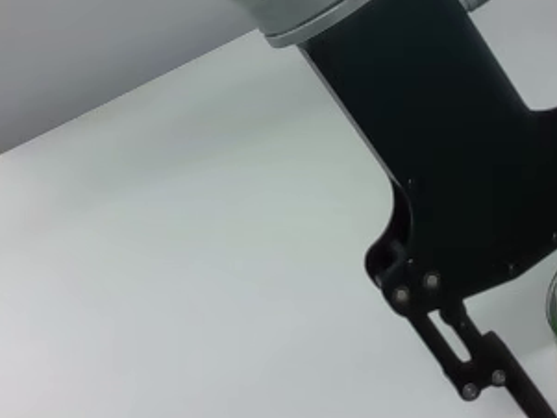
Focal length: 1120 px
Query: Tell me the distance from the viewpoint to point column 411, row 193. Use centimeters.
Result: 31.2 cm
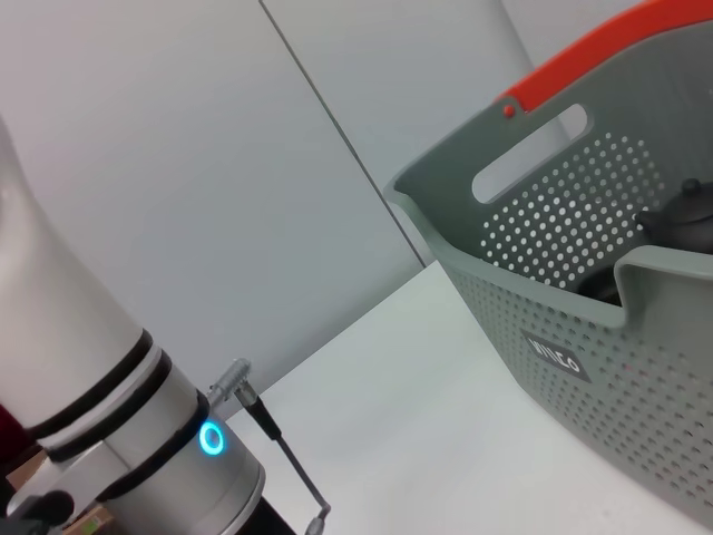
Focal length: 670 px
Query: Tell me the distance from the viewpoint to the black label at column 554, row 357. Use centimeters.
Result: 36.3 cm
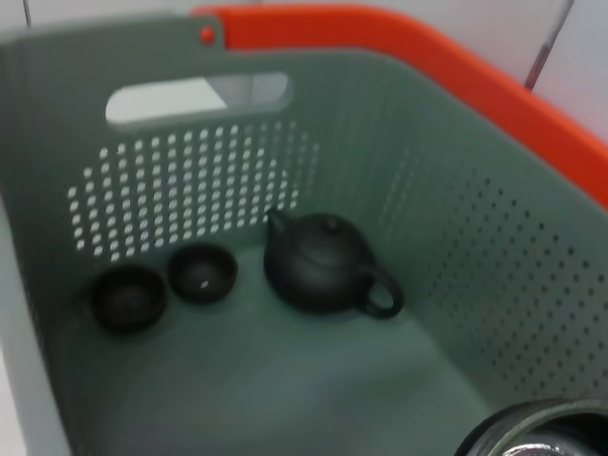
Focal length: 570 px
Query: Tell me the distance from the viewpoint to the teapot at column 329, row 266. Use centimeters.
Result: 38.6 cm
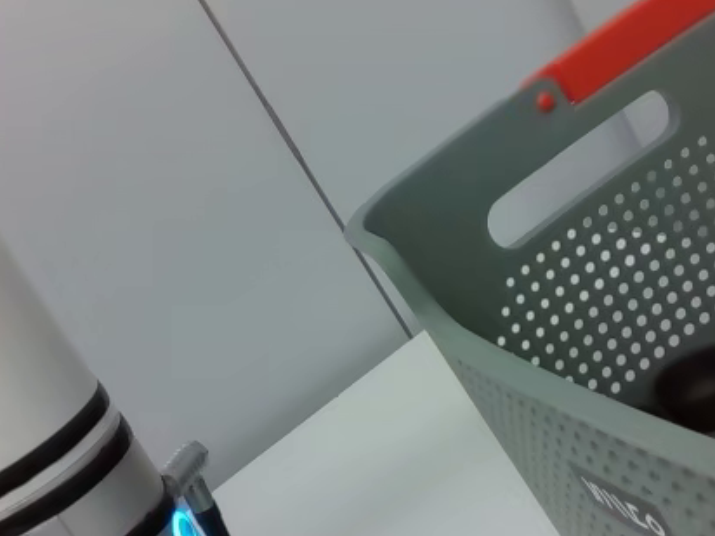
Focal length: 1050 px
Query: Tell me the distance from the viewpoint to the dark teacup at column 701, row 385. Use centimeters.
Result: 52.0 cm
